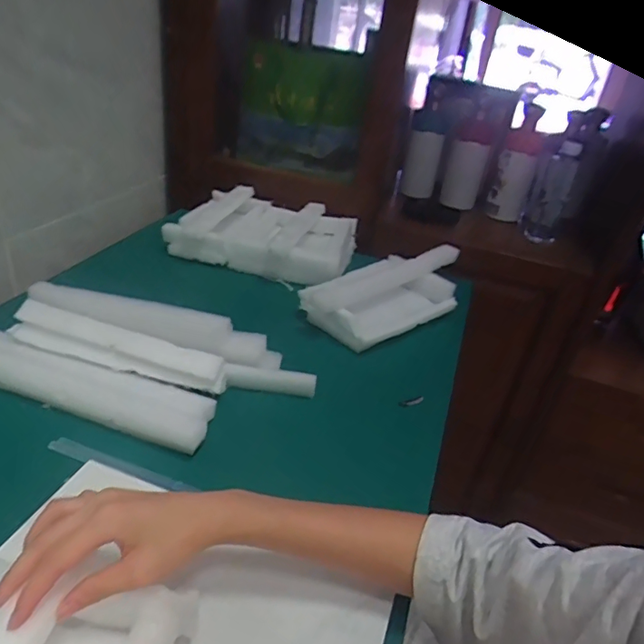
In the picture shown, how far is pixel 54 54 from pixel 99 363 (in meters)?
0.471

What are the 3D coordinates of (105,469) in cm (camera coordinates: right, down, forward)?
(-20.0, 13.6, 47.9)

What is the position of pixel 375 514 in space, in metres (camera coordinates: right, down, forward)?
(0.039, 0.142, 0.380)

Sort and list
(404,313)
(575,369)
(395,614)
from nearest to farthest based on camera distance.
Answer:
1. (395,614)
2. (404,313)
3. (575,369)

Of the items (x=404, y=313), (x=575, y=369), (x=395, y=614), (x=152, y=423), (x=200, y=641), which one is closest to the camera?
(x=200, y=641)

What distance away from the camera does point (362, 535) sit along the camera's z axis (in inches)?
14.28

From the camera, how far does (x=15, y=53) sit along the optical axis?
67.5 cm

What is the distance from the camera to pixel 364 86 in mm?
895

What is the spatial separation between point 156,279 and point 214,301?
121 millimetres

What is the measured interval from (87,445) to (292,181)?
0.607 m

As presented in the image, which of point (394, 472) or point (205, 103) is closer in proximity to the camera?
point (394, 472)

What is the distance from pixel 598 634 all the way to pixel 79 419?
476 millimetres

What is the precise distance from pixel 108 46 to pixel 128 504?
78.3cm

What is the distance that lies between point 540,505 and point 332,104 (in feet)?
3.229

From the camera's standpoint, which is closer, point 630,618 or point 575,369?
point 630,618

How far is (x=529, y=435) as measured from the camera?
42.96 inches

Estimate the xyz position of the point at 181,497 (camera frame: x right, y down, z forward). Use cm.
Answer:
(-9.2, 11.5, 33.9)

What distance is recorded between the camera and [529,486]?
45.90 inches

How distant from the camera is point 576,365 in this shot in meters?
1.020

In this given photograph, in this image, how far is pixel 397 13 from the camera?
0.761 m

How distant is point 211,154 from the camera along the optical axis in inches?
40.78

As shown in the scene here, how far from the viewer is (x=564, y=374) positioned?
1.030 meters

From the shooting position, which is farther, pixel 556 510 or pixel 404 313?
pixel 556 510
